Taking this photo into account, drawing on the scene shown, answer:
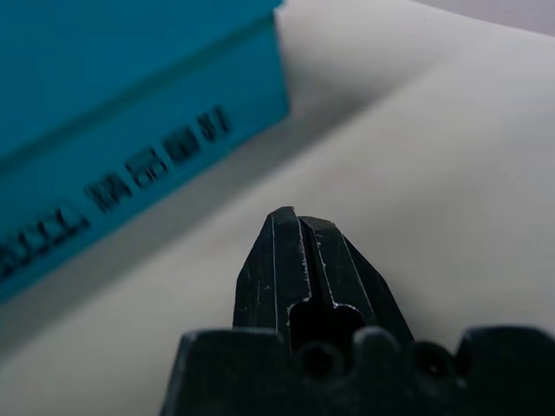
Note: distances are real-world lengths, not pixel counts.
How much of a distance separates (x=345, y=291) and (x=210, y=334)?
2.6 cm

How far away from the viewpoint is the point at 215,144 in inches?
7.34

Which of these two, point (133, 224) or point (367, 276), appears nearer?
point (367, 276)

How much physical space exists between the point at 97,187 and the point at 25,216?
3.2 cm

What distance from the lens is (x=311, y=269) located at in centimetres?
7.1

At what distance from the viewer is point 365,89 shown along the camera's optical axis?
205 mm

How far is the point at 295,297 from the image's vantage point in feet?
0.204

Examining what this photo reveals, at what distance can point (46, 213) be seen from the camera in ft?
0.512

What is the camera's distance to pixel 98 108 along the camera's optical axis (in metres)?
0.140

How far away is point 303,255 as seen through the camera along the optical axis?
7.2 centimetres

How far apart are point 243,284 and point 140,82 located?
11.1 cm

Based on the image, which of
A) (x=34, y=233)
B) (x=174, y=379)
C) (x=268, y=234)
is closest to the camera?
(x=174, y=379)

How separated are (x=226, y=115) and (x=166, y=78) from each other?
0.128ft

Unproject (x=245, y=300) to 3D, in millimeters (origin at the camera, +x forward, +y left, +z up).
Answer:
(66, 5, -18)

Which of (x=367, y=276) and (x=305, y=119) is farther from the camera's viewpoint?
(x=305, y=119)

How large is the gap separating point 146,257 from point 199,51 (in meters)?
0.098

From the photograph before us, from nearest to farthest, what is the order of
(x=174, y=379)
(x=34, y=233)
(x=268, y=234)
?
(x=174, y=379)
(x=268, y=234)
(x=34, y=233)

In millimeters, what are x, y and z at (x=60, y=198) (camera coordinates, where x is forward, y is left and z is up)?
(155, 98, 4)

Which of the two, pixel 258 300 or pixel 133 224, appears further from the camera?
pixel 133 224

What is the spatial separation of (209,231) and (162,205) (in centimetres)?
3.7

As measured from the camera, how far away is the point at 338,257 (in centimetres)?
7.3

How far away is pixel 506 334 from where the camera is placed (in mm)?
57

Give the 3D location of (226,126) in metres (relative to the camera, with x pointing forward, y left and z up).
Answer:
(0.184, 0.025, 0.044)
